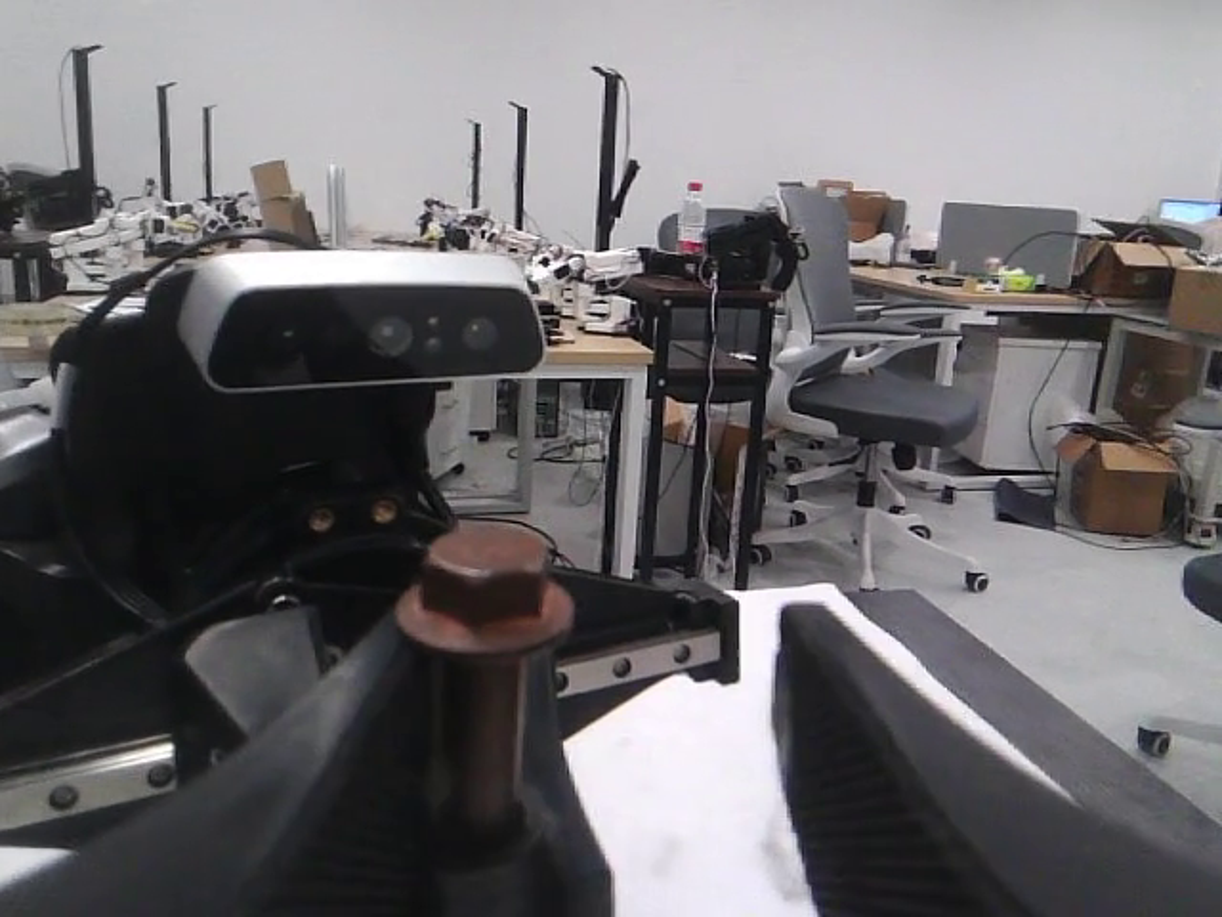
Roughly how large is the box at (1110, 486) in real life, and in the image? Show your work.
True size ≈ 34.9 cm
Edges: (1063, 478), (1166, 497)
Size in the image = √((1166 - 1063)² + (497 - 478)²) = 105 px
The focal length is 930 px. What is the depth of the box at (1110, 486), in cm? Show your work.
Depth = focal length × true size / size in the image = 930 × 34.9 / 105 = 309.1 cm
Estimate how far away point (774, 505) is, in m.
3.29
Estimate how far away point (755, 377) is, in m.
2.34
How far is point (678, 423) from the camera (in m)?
2.71
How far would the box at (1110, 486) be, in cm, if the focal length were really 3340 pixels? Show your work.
Depth = focal length × true size / size in the image = 3340 × 34.9 / 105 = 1110.2 cm
